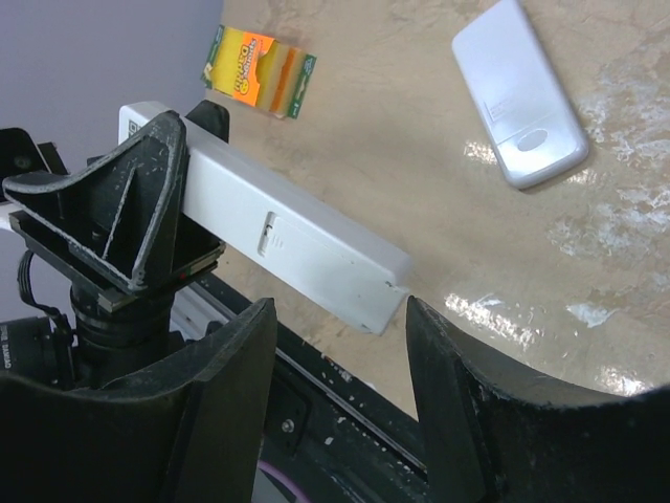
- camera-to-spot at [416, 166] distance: 35.6 cm
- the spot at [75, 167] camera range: 53.9 cm
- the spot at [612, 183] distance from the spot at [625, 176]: 0.8 cm
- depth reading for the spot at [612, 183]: 26.0 cm
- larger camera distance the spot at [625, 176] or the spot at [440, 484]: the spot at [625, 176]
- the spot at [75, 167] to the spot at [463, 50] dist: 50.2 cm
